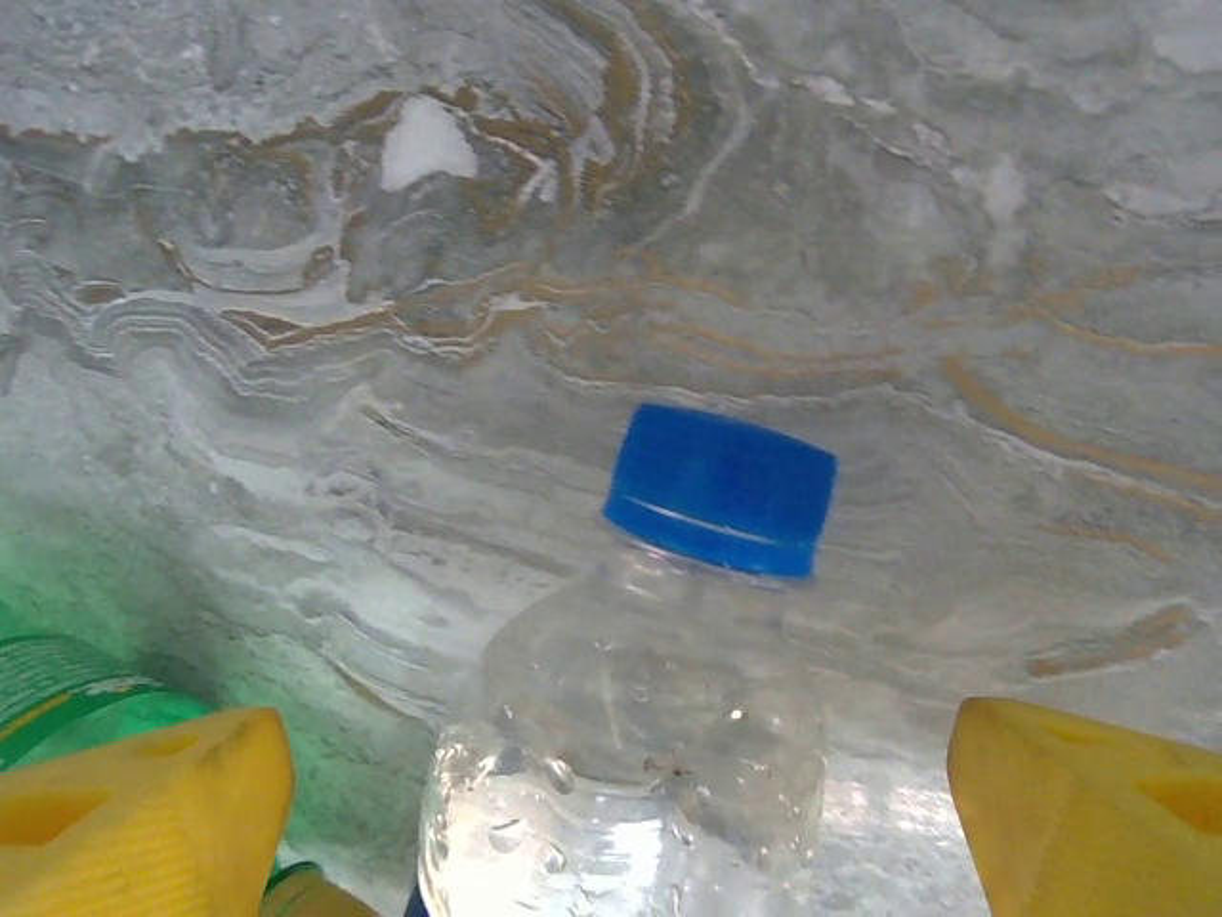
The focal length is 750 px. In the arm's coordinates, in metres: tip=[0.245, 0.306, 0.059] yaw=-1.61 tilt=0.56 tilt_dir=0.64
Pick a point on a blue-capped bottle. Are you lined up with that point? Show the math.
Blue-capped bottle: pixel (642, 765)
Where the gripper would land: (671, 690)
Error right in the picture ≈ -0.002 m
Error up in the picture ≈ -0.007 m
Picture right, in the arm's axes = (cos(yaw), sin(yaw)) = (cos(-1.61), sin(-1.61)) = (-0.039, -0.999)
Picture up, in the arm's axes = (-sin(yaw), cos(yaw)) = (0.999, -0.039)
Move = error right × picture right + error up × picture up = -0.002 × (-0.039, -0.999) + (-0.007) × (0.999, -0.039) = (-0.007, 0.002) m
New position = tip + move = (0.245, 0.306) + (-0.007, 0.002) = (0.238, 0.308) m
Length of the move = √((-0.007)² + 0.002²) = 0.007 m
Lined up (within 0.02 m)? 0.007 < 0.02, so yes
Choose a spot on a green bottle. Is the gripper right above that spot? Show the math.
Green bottle: pixel (60, 690)
Where the gripper would land: (671, 690)
Error right in the picture ≈ -0.115 m
Error up in the picture ≈ -0.007 m
Picture right, in the arm's axes = (cos(yaw), sin(yaw)) = (cos(-1.61), sin(-1.61)) = (-0.039, -0.999)
Picture up, in the arm's axes = (-sin(yaw), cos(yaw)) = (0.999, -0.039)
Move = error right × picture right + error up × picture up = -0.115 × (-0.039, -0.999) + (-0.007) × (0.999, -0.039) = (-0.003, 0.115) m
New position = tip + move = (0.245, 0.306) + (-0.003, 0.115) = (0.242, 0.421) m
Length of the move = √((-0.003)² + 0.115²) = 0.115 m
Lined up (within 0.02 m)? 0.115 ≥ 0.02, so no
